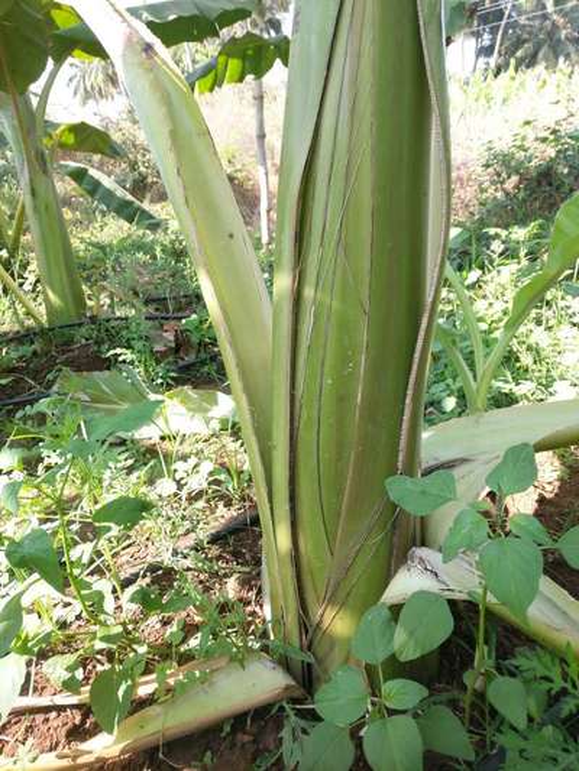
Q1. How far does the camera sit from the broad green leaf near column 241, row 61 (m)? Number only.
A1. 4.02

